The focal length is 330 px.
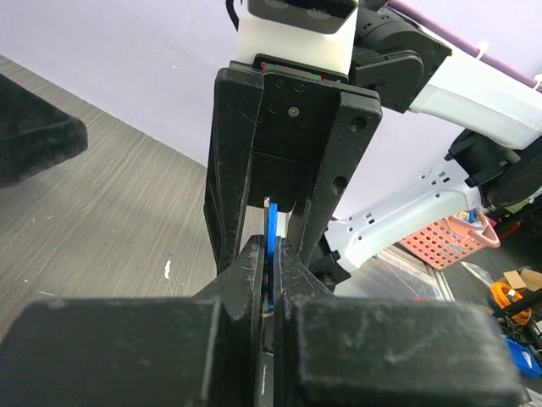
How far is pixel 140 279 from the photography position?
1.458 feet

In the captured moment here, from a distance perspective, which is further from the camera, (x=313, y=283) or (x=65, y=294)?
(x=65, y=294)

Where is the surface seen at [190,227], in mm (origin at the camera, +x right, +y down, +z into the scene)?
(-137, 38, 560)

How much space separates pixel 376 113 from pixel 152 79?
60.1 centimetres

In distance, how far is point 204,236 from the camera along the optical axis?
0.563m

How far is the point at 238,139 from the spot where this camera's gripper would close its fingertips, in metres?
0.052

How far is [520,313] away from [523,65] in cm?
316.5

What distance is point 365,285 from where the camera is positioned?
0.726 meters

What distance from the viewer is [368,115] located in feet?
0.511

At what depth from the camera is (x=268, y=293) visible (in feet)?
0.425

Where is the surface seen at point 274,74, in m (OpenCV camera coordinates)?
(0.002, -0.061, 0.155)

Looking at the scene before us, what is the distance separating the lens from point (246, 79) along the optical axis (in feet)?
0.497

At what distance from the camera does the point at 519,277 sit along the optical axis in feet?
11.139

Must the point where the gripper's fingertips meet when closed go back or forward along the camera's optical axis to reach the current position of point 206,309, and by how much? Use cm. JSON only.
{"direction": "back", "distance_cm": 11.3}

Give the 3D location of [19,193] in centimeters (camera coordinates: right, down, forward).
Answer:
(-33.2, -1.5, 43.2)

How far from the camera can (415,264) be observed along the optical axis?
3.029 ft

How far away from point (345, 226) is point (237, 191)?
320 mm

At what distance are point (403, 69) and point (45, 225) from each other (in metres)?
0.446

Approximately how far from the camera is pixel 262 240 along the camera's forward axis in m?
0.136

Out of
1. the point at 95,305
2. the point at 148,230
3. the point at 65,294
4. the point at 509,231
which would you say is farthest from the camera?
the point at 509,231

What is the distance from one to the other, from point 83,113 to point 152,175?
6.98 inches

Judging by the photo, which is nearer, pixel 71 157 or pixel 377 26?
pixel 377 26

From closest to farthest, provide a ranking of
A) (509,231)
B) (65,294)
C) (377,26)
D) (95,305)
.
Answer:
(95,305) < (377,26) < (65,294) < (509,231)

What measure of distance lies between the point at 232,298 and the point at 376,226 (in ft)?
1.289

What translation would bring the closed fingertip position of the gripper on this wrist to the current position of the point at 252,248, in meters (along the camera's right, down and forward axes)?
(-0.005, -0.001, -0.025)

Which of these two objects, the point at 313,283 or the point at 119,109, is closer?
the point at 313,283

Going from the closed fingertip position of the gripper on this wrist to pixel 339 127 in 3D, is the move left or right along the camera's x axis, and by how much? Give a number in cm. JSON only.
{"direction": "right", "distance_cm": 3.5}
